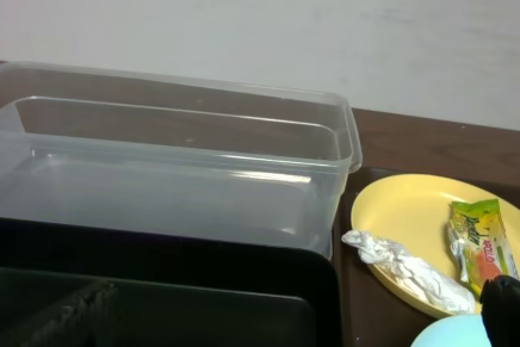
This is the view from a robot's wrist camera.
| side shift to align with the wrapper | right 16.3 centimetres |
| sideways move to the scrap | right 8.1 centimetres |
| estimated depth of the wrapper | 35.3 centimetres |
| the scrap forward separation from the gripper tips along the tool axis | 14.6 centimetres |
